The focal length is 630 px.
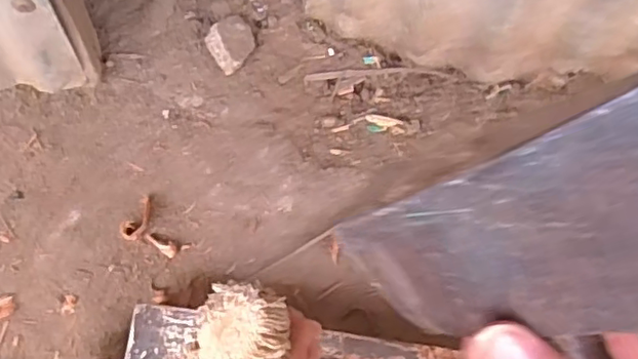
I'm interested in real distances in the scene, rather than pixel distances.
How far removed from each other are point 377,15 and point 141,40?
0.246m

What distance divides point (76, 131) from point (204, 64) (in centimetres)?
14.9

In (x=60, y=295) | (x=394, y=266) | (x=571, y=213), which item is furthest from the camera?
(x=60, y=295)

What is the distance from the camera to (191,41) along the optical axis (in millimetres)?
659

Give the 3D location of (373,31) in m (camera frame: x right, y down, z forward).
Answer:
(0.056, -0.155, 0.674)

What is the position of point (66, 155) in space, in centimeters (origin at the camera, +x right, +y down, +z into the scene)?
(-25.1, -2.4, 60.2)

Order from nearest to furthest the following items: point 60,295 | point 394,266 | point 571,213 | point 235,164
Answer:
point 571,213 → point 394,266 → point 60,295 → point 235,164

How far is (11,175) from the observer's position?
589mm

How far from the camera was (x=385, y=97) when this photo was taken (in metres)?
0.678

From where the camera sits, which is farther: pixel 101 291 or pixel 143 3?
pixel 143 3

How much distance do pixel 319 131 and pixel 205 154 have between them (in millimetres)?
120

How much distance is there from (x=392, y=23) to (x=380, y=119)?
9.8cm

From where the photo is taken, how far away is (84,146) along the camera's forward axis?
0.609 m

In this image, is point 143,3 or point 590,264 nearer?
point 590,264

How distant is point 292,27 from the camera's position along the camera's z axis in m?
0.685

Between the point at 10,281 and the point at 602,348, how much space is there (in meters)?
0.529

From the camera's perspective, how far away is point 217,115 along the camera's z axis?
25.04 inches

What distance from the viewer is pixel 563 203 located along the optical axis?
0.148 meters

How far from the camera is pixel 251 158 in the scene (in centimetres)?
61.9

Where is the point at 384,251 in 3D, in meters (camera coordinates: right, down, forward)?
(0.020, 0.022, 0.193)

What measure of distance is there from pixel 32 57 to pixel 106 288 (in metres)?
0.219

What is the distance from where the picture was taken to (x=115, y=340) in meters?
0.556

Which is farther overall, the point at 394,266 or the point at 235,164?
the point at 235,164
